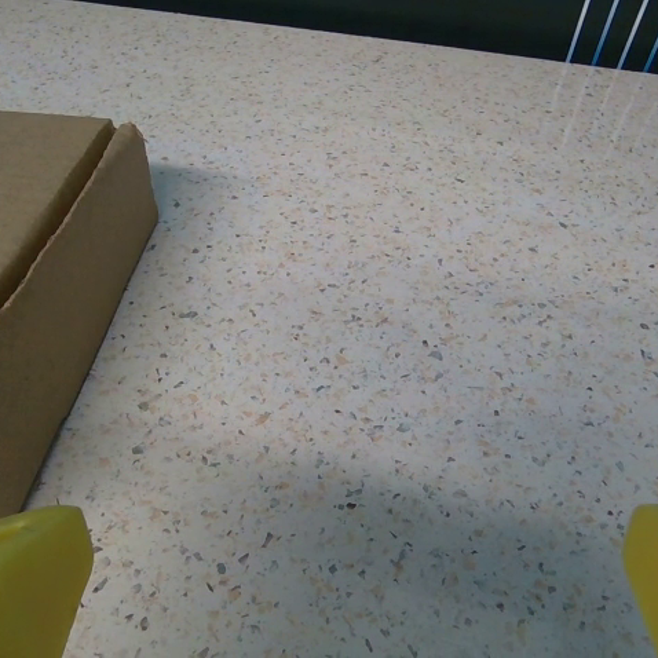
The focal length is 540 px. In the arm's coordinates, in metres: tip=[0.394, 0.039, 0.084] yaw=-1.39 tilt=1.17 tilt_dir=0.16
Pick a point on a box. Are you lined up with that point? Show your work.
Box: at (32, 207)
Spot straight below the gripper: (343, 631)
Error right in the image ~ -0.106 m
Error up in the image ~ 0.113 m
Image right, in the arm's axes = (cos(yaw), sin(yaw)) = (cos(-1.39), sin(-1.39)) = (0.180, -0.984)
Image up, in the arm's axes = (-sin(yaw), cos(yaw)) = (0.984, 0.180)
Move = error right * image right + error up * image up = -0.106 * (0.180, -0.984) + 0.113 * (0.984, 0.180) = (0.092, 0.125) m
Target = tip + move = (0.394, 0.039) + (0.092, 0.125) = (0.486, 0.164) m
Distance to move = sqrt(0.092**2 + 0.125**2) = 0.155 m
Lined up (within 0.02 m)? 0.155 >= 0.02, so no
